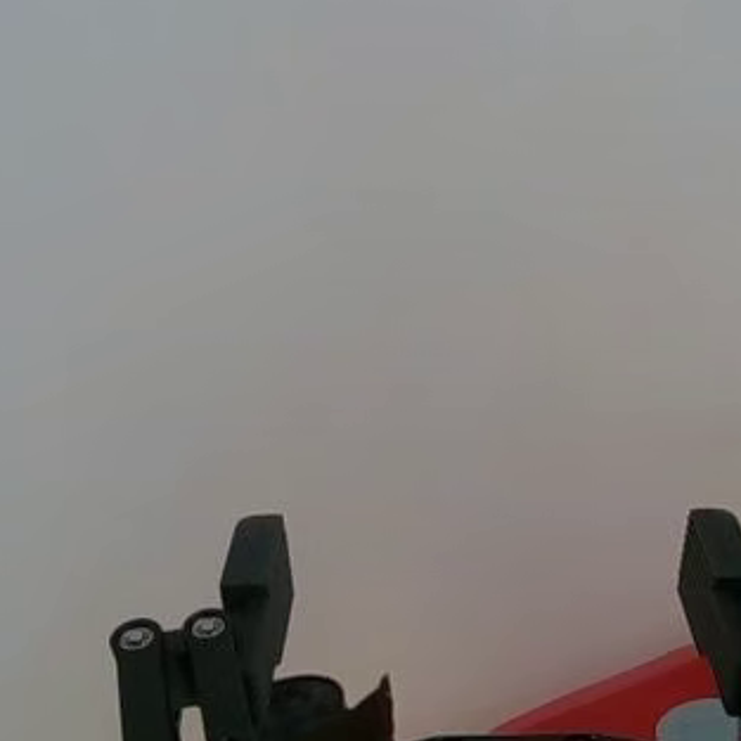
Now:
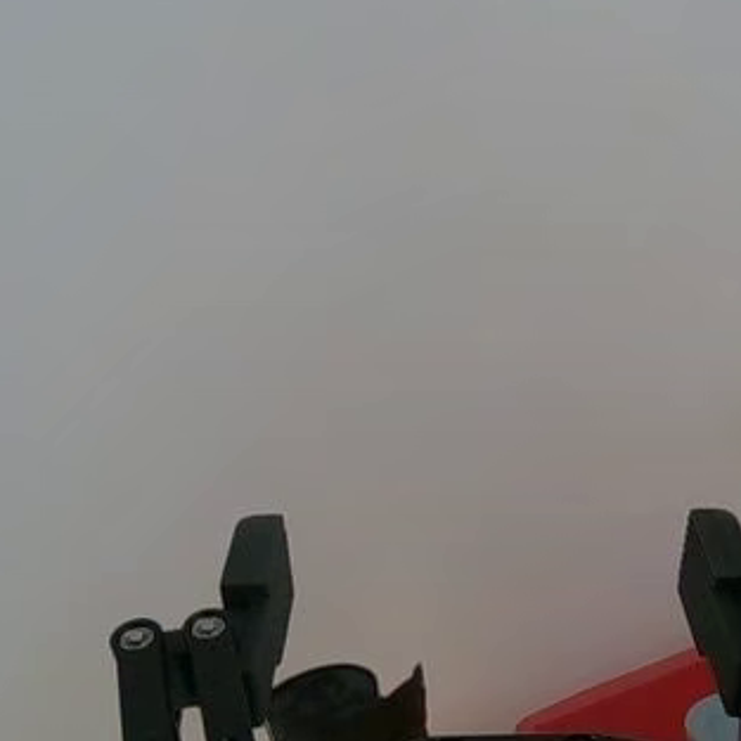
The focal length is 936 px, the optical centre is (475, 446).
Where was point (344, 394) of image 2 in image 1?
[319, 399]
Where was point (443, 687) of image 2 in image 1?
[412, 698]
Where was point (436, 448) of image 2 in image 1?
[412, 454]
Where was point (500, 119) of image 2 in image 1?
[476, 123]
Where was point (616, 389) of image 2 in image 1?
[593, 394]
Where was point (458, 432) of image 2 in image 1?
[434, 437]
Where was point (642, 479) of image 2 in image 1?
[619, 485]
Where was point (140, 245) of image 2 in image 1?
[111, 247]
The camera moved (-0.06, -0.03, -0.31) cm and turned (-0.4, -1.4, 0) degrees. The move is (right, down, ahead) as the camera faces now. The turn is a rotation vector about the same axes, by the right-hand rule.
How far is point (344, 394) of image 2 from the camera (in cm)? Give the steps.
Match in image 1: (319, 399)
Lens distortion: small
With the camera's turn undone = (319, 399) rotated by (0.4, 1.4, 0) degrees = (342, 393)
Disparity in x = 342 - 344 = -2 px, too small to triangulate
Estimated depth ≈ 45.8 cm
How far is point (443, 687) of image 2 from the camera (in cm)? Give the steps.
Match in image 1: (412, 698)
Lens distortion: small
With the camera's turn undone = (412, 698) rotated by (0.4, 1.4, 0) degrees = (435, 691)
Disparity in x = 435 - 443 = -8 px, too small to triangulate
Estimated depth ≈ 50.0 cm
